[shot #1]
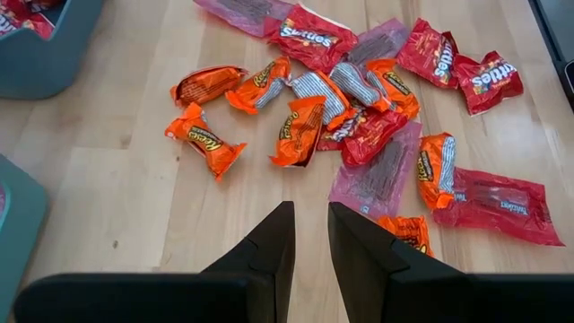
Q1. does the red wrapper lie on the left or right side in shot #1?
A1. Right

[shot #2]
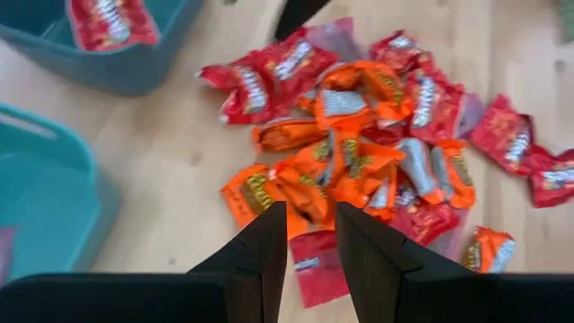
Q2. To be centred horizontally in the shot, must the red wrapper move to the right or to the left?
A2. Left

